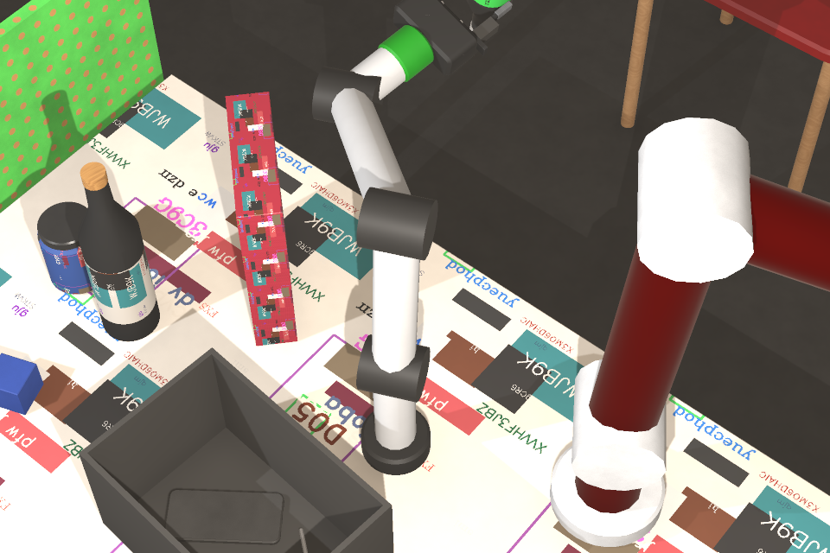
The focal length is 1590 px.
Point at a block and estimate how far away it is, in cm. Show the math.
Position in the image: (18, 384)
Endpoints: (9, 410), (24, 360)
Span in pixels = sqrt((24 - 9)^2 + (410 - 360)^2) = 52 px
Physical span: about 6.7 cm
Distance from the camera = focal length * physical span / span in pixels = 1590 * 6.7 / 52 = 204.9 cm
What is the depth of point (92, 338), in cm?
209.5
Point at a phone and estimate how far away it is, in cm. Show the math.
Position in the image: (225, 517)
Endpoints: (166, 514), (282, 519)
Span in pixels = sqrt((282 - 166)^2 + (519 - 514)^2) = 116 px
Physical span: about 14.0 cm
Distance from the camera = focal length * physical span / span in pixels = 1590 * 14.0 / 116 = 191.9 cm
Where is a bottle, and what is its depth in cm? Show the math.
Position in the image: (116, 261)
Endpoints: (84, 258), (142, 244)
Span in pixels = sqrt((142 - 84)^2 + (258 - 244)^2) = 60 px
Physical span: about 7.4 cm
Distance from the camera = focal length * physical span / span in pixels = 1590 * 7.4 / 60 = 196.1 cm
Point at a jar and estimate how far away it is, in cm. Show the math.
Position in the image: (64, 247)
Endpoints: (60, 202), (66, 293)
Span in pixels = sqrt((66 - 60)^2 + (293 - 202)^2) = 91 px
Physical span: about 12.6 cm
Distance from the camera = focal length * physical span / span in pixels = 1590 * 12.6 / 91 = 220.2 cm
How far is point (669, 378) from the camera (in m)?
1.675
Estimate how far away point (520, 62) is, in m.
3.382
